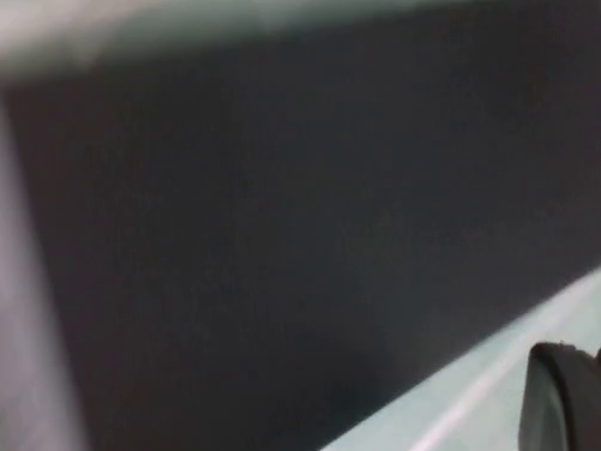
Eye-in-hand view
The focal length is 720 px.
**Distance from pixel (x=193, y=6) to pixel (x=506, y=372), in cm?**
12.6

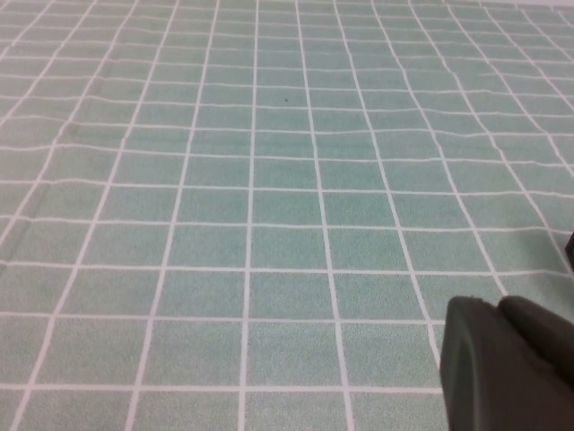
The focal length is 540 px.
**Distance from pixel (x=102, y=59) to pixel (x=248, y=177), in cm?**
24.7

